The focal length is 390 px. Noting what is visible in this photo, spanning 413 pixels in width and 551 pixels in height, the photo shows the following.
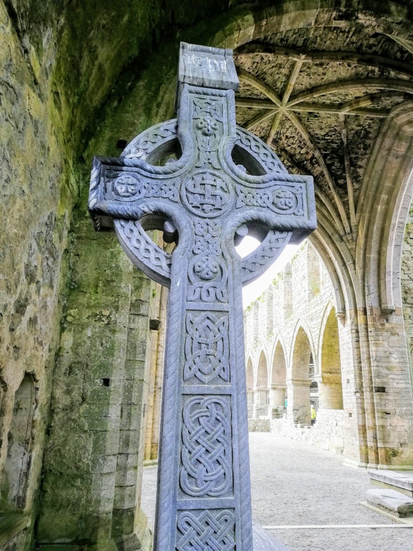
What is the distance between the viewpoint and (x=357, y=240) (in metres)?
10.6

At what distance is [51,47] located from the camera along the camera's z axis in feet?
8.55

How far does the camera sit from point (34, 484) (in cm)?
274

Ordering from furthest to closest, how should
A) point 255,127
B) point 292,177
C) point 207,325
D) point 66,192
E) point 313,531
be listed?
point 255,127, point 313,531, point 66,192, point 292,177, point 207,325

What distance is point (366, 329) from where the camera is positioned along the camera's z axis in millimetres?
9883

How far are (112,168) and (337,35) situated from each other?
21.3 feet

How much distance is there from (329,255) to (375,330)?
7.90 feet

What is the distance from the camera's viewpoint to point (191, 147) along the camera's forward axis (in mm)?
1919

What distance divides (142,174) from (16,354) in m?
1.40

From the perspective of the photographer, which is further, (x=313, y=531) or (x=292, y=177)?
(x=313, y=531)

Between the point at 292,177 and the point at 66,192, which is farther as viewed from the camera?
the point at 66,192

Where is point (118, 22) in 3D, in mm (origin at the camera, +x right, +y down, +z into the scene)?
(-772, -2220, 3414)

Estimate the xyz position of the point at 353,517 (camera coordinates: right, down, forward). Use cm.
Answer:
(184, 304, 488)

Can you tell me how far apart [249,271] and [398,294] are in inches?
381

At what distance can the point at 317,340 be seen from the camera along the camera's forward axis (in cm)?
1447

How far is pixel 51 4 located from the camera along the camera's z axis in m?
2.47

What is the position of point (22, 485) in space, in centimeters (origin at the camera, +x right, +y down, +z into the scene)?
(-123, 140, 259)

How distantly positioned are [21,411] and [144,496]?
143 inches

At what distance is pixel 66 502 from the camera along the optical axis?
288 centimetres

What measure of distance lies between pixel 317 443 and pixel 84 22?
1382cm

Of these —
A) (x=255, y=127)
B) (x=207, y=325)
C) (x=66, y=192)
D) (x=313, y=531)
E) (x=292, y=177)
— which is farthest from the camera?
(x=255, y=127)

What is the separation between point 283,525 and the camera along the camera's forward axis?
14.4 ft

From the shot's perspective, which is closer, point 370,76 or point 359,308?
point 370,76
